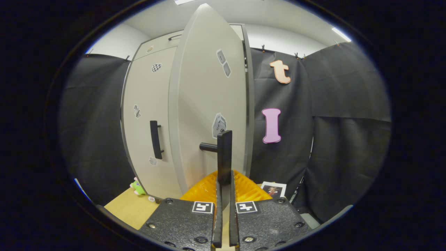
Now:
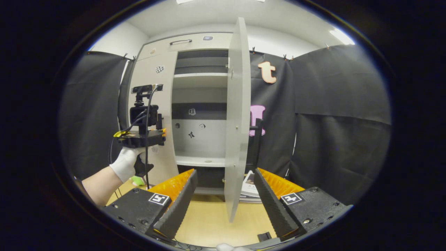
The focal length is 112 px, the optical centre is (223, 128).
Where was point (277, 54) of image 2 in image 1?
[288, 52]
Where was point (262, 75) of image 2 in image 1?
[276, 74]
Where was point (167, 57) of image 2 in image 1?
[164, 54]
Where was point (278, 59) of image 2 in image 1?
[290, 57]
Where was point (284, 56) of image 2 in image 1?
[295, 54]
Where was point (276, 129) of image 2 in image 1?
[292, 134]
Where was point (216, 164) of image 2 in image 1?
hidden
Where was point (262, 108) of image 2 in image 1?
[278, 111]
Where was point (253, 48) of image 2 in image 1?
[262, 47]
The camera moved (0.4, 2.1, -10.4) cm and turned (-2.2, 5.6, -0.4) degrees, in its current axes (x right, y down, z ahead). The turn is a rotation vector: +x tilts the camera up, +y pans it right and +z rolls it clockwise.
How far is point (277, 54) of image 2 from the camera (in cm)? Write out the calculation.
In image 1: (288, 52)
Lens distortion: too large to triangulate
Depth ≈ 90.0 cm
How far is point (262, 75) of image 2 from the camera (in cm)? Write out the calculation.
In image 1: (276, 74)
Lens distortion: too large to triangulate
Depth ≈ 92.5 cm
